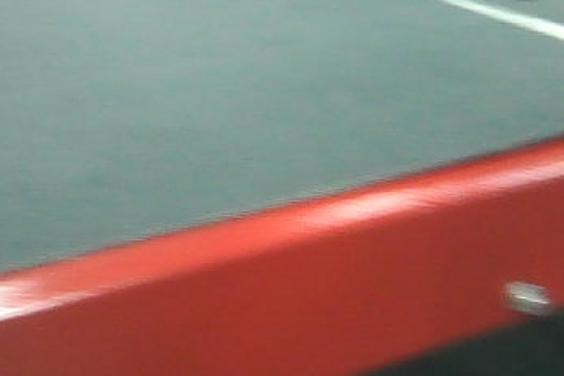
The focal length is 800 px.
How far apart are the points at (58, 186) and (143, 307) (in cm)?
12.6
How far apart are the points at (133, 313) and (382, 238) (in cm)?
13.2
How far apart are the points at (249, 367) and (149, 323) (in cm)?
6.3
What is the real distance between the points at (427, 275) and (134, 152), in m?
0.195
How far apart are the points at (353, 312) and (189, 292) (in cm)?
9.5
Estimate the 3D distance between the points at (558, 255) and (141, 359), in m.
0.255
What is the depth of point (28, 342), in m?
0.339
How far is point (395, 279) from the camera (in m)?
0.420
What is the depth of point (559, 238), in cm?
46.9
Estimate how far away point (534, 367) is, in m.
1.504
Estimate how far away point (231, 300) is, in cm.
38.0
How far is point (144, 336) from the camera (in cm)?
36.4
